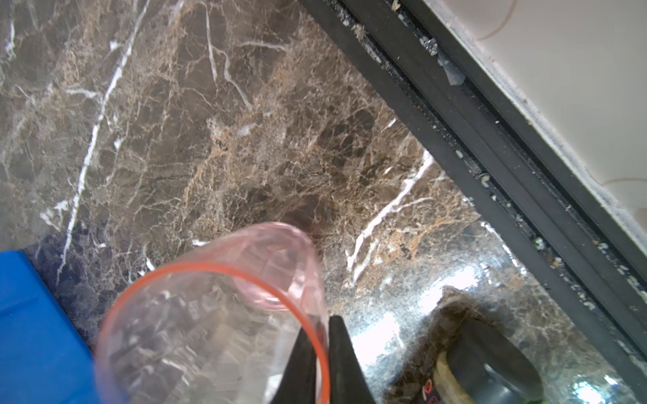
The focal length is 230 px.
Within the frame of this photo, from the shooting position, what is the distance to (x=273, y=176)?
0.166m

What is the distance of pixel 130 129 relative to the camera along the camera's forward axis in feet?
0.616

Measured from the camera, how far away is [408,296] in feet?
0.515

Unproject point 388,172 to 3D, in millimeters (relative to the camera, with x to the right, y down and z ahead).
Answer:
(42, -16, 147)

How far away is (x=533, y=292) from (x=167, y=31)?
11.77 inches

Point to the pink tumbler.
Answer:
(210, 315)

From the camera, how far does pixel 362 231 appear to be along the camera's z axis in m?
0.157

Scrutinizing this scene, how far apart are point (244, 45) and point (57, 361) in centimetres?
32.0

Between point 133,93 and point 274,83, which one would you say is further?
point 133,93

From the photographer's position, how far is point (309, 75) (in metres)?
0.149

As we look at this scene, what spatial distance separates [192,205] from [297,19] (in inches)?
5.90

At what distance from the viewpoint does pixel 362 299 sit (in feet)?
0.540

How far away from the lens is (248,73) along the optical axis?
0.520 ft

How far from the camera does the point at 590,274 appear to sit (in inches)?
5.87

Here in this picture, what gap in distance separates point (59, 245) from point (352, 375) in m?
0.319

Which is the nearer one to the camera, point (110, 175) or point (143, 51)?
point (143, 51)

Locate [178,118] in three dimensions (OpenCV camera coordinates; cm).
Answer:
(-11.2, -5.9, 17.6)

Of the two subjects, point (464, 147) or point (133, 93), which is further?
point (133, 93)
